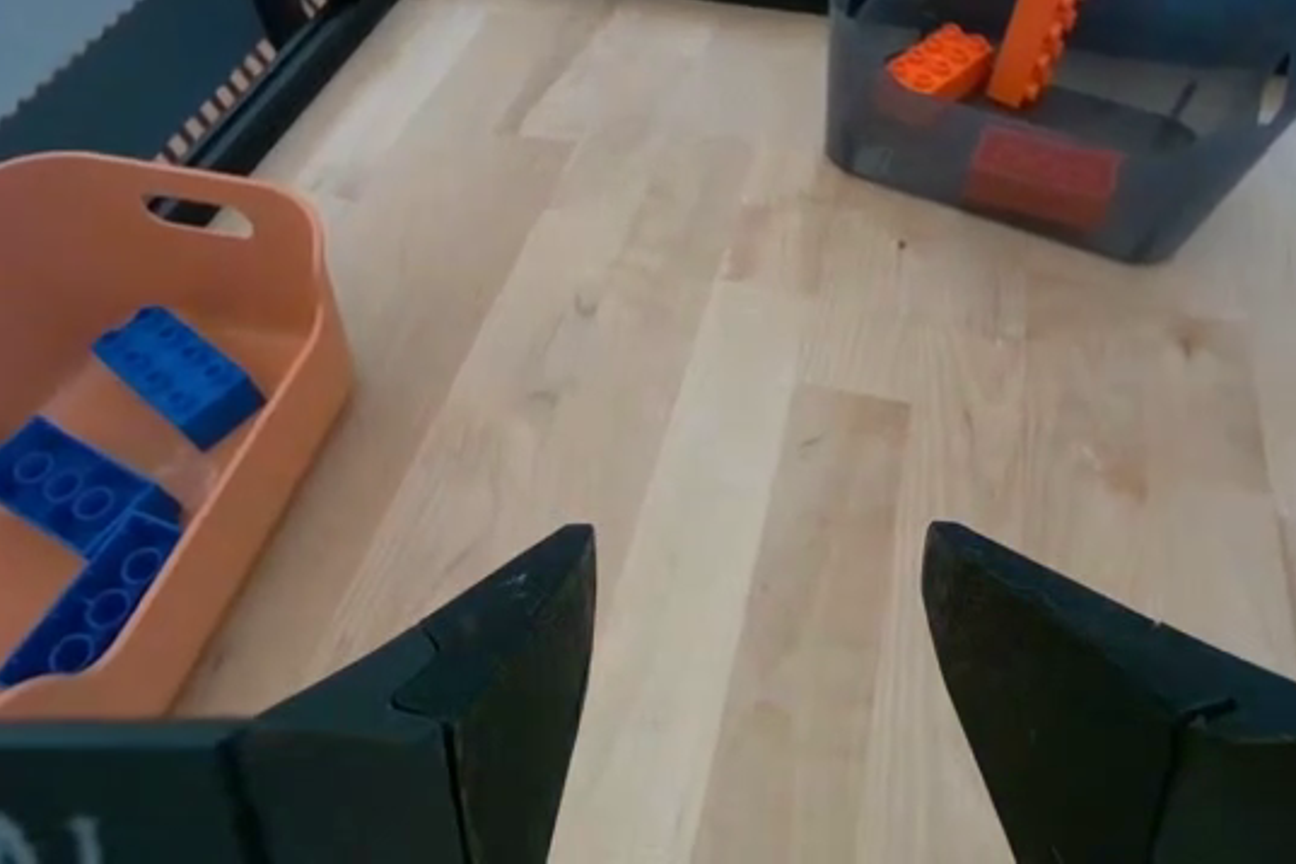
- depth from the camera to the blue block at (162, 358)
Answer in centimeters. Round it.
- 31 cm
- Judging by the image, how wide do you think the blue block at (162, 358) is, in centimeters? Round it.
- 3 cm
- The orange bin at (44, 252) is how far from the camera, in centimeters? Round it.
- 30 cm
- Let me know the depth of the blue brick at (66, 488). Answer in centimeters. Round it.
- 28 cm
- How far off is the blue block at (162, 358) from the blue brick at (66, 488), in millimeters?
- 60 mm
